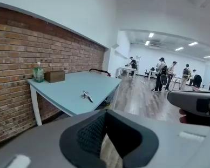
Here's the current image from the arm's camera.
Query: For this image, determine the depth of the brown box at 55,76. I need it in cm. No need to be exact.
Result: about 78 cm
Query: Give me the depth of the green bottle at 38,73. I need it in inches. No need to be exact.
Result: about 26 in
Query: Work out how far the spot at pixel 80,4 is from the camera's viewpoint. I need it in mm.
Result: about 788 mm
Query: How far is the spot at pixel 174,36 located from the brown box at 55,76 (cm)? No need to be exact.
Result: about 297 cm
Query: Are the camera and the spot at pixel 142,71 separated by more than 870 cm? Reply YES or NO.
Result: NO
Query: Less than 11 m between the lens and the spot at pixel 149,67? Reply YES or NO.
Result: YES
